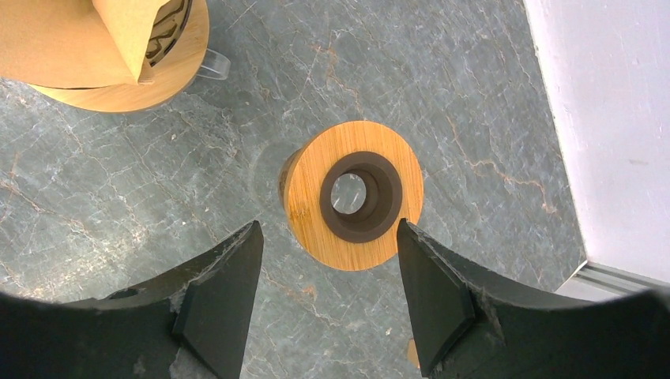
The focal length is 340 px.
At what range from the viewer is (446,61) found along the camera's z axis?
41.9 cm

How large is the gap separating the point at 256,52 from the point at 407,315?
1.167ft

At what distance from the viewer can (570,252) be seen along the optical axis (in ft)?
1.830

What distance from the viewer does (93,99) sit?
7.96 inches

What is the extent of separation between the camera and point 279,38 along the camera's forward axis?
336 millimetres

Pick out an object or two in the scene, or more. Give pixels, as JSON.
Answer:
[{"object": "wooden ring", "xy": [352, 195]}]

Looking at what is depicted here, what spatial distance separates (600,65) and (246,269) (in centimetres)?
53.4

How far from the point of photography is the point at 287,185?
0.690ft

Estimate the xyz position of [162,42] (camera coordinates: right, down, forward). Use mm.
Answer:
(-83, -72, 164)

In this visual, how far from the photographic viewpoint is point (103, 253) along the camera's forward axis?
0.296 meters

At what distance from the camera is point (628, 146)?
462 millimetres

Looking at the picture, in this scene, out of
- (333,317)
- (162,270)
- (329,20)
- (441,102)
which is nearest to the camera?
(162,270)

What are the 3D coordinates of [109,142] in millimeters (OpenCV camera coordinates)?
(-191, -41, 289)

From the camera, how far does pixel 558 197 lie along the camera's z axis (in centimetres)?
53.1

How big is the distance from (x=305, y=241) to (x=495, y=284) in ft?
0.476

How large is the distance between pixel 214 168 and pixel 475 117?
331mm

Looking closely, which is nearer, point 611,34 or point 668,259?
point 611,34

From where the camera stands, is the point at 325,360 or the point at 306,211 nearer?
the point at 306,211
